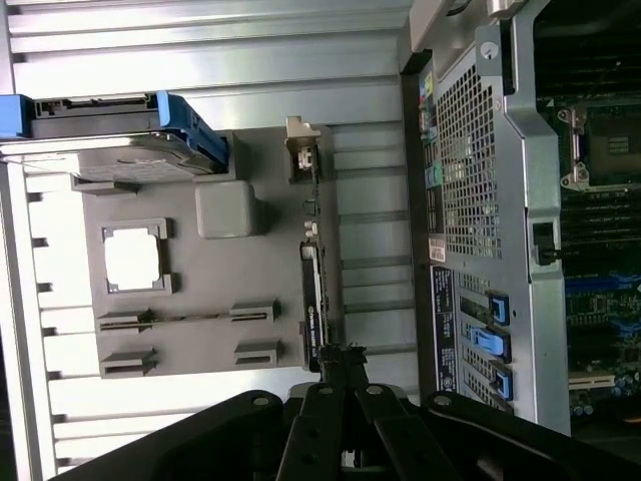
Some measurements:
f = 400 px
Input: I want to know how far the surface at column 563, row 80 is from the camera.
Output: 327 mm
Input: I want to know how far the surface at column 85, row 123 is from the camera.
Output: 183 mm
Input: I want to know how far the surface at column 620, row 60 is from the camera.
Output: 327 mm
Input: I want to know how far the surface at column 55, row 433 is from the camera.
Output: 358 mm
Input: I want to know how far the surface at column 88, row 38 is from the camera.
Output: 342 mm
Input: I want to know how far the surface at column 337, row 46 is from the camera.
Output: 341 mm
